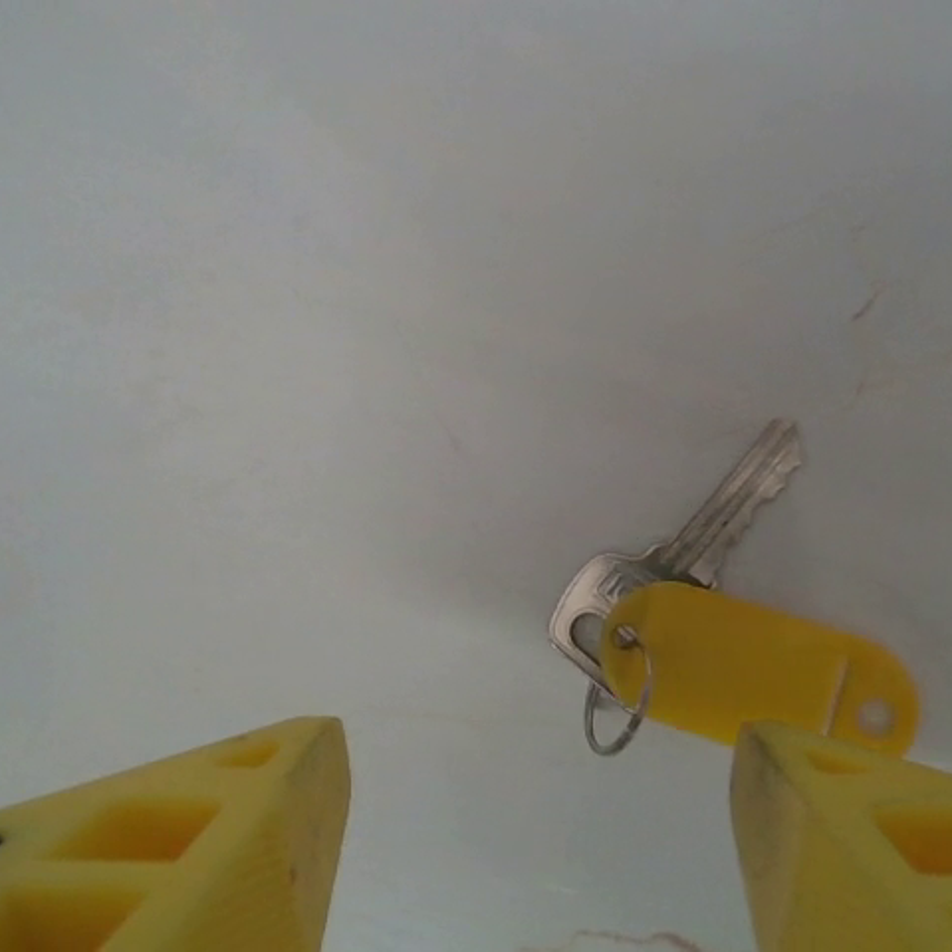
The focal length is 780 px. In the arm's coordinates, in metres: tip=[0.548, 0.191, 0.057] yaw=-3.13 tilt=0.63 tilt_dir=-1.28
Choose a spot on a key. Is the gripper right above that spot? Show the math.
Key: at (695, 556)
Spot straight below the gripper: (582, 708)
Offset right in the picture ≈ 0.018 m
Offset up in the picture ≈ 0.025 m
Picture right, in the arm's axes = (cos(yaw), sin(yaw)) = (cos(-3.13), sin(-3.13)) = (-1.000, -0.012)
Picture up, in the arm's axes = (-sin(yaw), cos(yaw)) = (0.012, -1.000)
Move = offset right * picture right + offset up * picture up = 0.018 * (-1.000, -0.012) + 0.025 * (0.012, -1.000) = (-0.018, -0.025) m
Target = tip + move = (0.548, 0.191) + (-0.018, -0.025) = (0.530, 0.166) m
Distance to move = sqrt((-0.018)^2 + (-0.025)^2) = 0.031 m
Lined up (within 0.02 m)? 0.031 >= 0.02, so no
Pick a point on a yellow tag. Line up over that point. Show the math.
Yellow tag: at (734, 663)
Spot straight below the gripper: (582, 708)
Offset right in the picture ≈ 0.024 m
Offset up in the picture ≈ 0.009 m
Picture right, in the arm's axes = (cos(yaw), sin(yaw)) = (cos(-3.13), sin(-3.13)) = (-1.000, -0.012)
Picture up, in the arm's axes = (-sin(yaw), cos(yaw)) = (0.012, -1.000)
Move = offset right * picture right + offset up * picture up = 0.024 * (-1.000, -0.012) + 0.009 * (0.012, -1.000) = (-0.024, -0.009) m
Target = tip + move = (0.548, 0.191) + (-0.024, -0.009) = (0.524, 0.182) m
Distance to move = sqrt((-0.024)^2 + (-0.009)^2) = 0.026 m
Lined up before moving (within 0.02 m)? 0.026 >= 0.02, so no
